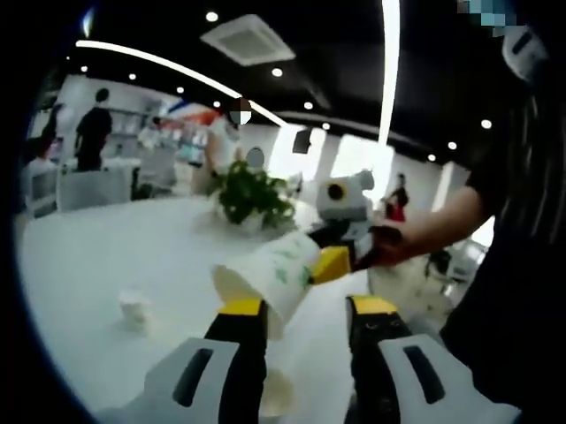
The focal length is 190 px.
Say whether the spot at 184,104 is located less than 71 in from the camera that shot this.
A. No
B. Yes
A
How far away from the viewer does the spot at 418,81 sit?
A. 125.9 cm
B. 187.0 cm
B
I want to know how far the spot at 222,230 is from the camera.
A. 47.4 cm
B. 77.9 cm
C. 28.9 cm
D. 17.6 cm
B
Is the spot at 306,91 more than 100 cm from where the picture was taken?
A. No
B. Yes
B
